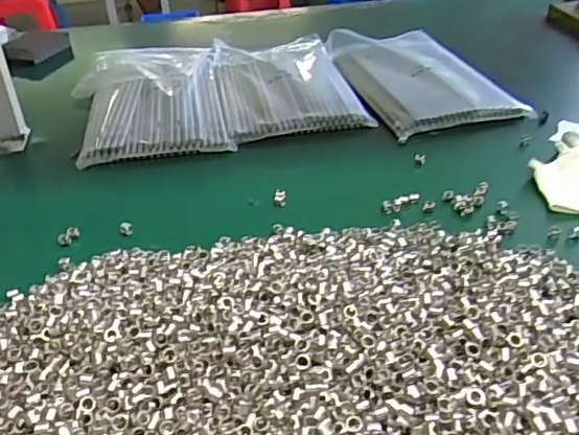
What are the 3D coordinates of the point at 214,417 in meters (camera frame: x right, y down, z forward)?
(-0.048, 0.128, 0.379)

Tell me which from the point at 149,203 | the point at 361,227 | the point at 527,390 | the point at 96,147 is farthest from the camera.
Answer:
the point at 96,147

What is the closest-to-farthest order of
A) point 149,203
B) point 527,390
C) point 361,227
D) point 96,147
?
point 527,390
point 361,227
point 149,203
point 96,147

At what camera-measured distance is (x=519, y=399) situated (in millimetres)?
375

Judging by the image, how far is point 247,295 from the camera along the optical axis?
17.64 inches

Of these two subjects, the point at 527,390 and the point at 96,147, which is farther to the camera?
the point at 96,147

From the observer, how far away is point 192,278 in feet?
1.605

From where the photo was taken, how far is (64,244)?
57.6 centimetres

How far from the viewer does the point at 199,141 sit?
0.723m

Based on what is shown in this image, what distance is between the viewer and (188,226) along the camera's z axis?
0.598 metres

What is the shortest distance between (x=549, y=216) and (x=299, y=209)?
0.248m

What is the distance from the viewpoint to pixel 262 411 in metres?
0.383

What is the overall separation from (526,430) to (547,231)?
25.6 cm

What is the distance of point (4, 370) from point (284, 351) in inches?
7.94

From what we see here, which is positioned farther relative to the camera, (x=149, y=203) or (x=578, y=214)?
(x=149, y=203)

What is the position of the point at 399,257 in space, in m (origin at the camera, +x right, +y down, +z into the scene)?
(0.098, 0.036, 0.527)

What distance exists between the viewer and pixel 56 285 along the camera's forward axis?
1.637 feet

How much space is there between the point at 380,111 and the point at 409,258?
0.309 metres

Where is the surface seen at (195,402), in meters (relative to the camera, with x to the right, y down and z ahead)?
(-0.062, 0.121, 0.389)

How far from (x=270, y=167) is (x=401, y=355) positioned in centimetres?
33.6

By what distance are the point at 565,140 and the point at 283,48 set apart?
487mm

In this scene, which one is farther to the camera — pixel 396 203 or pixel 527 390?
pixel 396 203

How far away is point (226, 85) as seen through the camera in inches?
33.97
